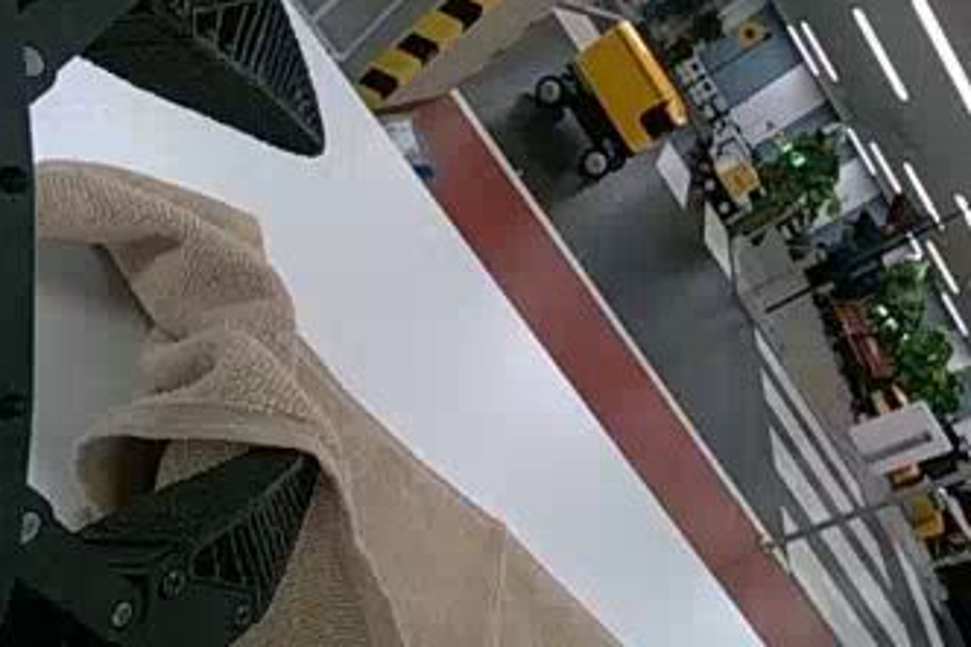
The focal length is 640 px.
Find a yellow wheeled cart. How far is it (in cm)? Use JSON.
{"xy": [612, 86], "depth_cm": 390.1}
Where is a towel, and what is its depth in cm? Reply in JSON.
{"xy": [410, 575], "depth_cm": 33.2}
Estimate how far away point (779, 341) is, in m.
7.241
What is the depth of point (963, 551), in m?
7.395
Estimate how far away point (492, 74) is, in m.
3.634
